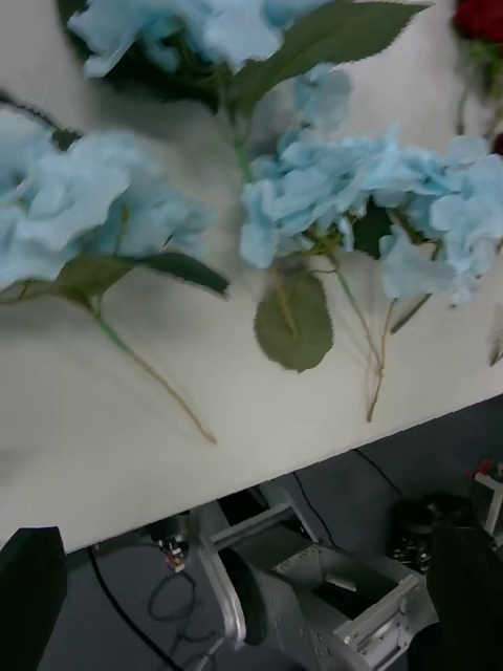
From the lens, the spot at (422, 289) is about 38 cm away.
Along the optical axis, the spot at (464, 350) is offset behind the spot at (130, 126) by 34 cm.
From where the picture was taken, the spot at (398, 88) is about 39 cm away.
The direct distance between the spot at (398, 88) and the spot at (464, 350) works out to 38 cm.
The image puts the spot at (485, 173) at a depth of 35 cm.
